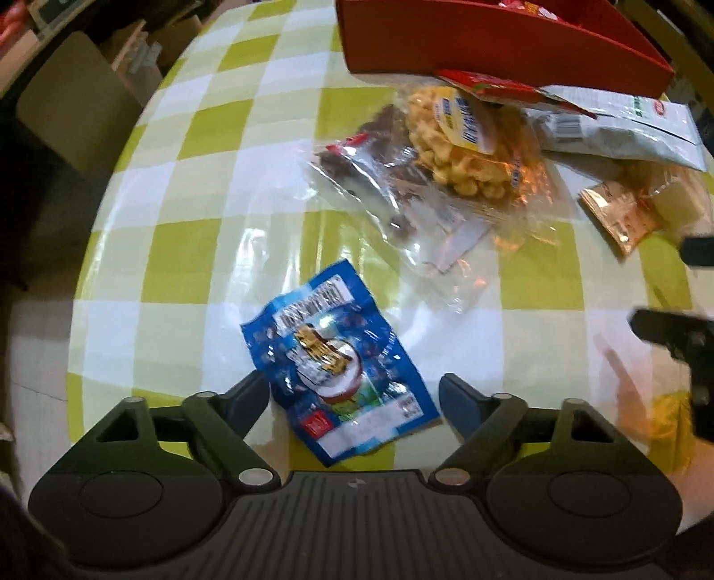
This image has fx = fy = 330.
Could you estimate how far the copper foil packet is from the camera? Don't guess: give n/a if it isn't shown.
162 millimeters
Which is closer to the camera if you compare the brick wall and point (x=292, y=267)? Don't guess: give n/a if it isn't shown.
n/a
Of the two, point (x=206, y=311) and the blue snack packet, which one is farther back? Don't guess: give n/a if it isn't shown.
Point (x=206, y=311)
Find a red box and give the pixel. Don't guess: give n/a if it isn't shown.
(x=468, y=40)
